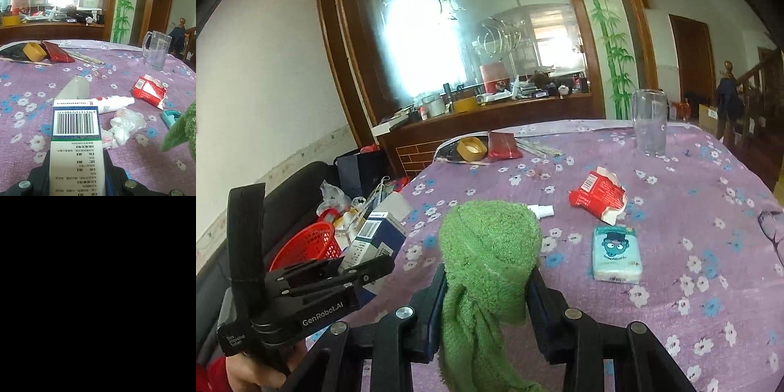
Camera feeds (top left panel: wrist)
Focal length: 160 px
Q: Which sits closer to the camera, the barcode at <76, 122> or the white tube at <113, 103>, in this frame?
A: Between the white tube at <113, 103> and the barcode at <76, 122>, the nearer to the camera turns out to be the barcode.
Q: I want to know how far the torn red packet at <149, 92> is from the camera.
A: From the lens, the torn red packet at <149, 92> is about 35.5 cm away.
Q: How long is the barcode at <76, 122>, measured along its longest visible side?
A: The longest measurement of the barcode at <76, 122> is around 3.1 cm.
